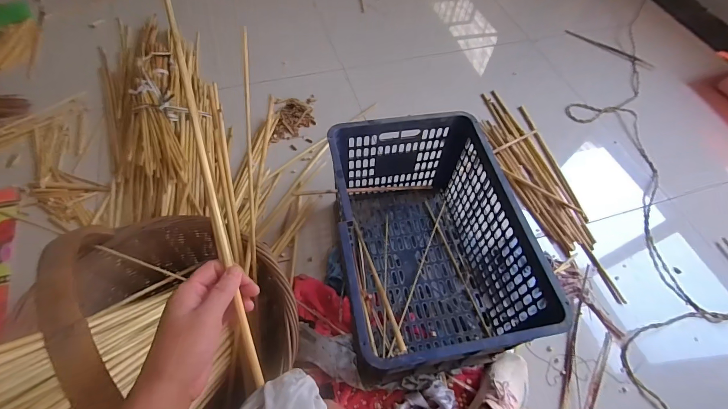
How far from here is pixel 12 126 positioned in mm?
1049

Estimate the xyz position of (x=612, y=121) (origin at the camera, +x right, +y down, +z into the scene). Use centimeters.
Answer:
(89.1, -29.9, 123.0)

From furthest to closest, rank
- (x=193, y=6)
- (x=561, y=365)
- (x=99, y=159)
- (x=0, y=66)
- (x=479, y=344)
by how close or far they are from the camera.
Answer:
(x=193, y=6)
(x=0, y=66)
(x=99, y=159)
(x=561, y=365)
(x=479, y=344)

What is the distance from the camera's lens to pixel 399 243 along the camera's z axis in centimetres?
90.1

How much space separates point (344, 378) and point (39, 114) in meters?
1.235

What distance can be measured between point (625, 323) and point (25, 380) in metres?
1.159

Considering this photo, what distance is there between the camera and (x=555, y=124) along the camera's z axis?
4.959 feet

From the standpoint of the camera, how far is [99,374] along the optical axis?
0.347 m

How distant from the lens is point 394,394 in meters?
0.728

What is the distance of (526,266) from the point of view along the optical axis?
626mm

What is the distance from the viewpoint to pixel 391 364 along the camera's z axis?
1.610 feet

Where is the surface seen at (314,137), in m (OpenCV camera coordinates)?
(-0.159, -0.217, 1.105)

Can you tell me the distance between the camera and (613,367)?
2.595ft

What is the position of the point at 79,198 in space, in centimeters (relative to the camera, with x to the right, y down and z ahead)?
(-76.9, -1.6, 92.9)

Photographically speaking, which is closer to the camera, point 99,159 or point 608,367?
point 608,367

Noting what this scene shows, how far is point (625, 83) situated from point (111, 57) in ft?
6.227

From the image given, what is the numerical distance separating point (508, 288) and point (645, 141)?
4.940 ft

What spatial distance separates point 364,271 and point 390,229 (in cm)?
14.6

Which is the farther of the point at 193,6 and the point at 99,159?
the point at 193,6

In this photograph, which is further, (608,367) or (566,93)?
(566,93)

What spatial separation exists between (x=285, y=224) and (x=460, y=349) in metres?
0.554

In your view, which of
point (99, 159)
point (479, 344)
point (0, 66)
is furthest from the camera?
point (0, 66)

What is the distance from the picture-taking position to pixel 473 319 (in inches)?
31.22
